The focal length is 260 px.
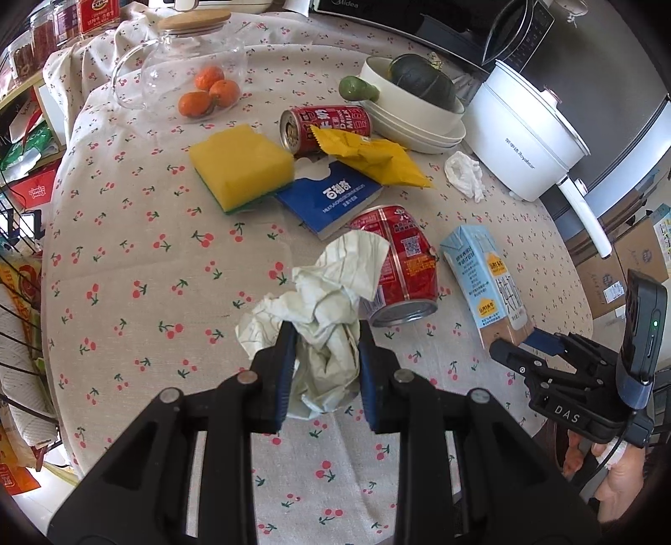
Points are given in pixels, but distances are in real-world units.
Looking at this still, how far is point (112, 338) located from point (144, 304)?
0.04m

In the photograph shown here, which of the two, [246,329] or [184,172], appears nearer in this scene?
[246,329]

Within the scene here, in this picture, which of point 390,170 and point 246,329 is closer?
point 246,329

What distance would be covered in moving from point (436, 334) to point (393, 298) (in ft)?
0.26

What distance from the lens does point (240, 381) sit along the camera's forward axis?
71 millimetres

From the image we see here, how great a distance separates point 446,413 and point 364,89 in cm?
28.7

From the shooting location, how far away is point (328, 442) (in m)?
0.14

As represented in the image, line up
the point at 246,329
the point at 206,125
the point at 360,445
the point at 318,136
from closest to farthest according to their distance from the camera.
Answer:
1. the point at 246,329
2. the point at 360,445
3. the point at 318,136
4. the point at 206,125

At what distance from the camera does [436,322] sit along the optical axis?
0.21m

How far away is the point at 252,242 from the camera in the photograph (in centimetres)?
19.3

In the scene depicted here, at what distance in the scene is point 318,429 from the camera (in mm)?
148

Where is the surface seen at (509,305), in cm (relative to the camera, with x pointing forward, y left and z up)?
(16.9, -15.1, -3.4)

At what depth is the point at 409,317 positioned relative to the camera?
18.2 centimetres

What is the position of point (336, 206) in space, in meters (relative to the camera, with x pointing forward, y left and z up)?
(0.198, -0.010, 0.045)

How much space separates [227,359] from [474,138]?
452 mm

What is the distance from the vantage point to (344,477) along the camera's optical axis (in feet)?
0.44

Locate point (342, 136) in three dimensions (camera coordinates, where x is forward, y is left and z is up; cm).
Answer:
(20.8, -1.6, 11.3)

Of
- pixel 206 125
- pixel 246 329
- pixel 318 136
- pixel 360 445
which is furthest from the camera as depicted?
pixel 206 125

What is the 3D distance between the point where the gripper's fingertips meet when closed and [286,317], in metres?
0.03

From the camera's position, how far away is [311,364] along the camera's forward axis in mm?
100

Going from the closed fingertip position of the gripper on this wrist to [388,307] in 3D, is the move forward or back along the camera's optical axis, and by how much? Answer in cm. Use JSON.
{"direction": "forward", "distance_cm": 3.0}

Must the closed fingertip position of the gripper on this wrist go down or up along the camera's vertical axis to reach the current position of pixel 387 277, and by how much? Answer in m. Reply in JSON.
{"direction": "up", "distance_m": 0.026}

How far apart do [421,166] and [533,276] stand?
0.22 m

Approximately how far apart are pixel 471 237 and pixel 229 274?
19.8 centimetres

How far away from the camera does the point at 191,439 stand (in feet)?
0.19

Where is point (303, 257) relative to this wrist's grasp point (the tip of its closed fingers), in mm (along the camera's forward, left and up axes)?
(69, 16, 40)
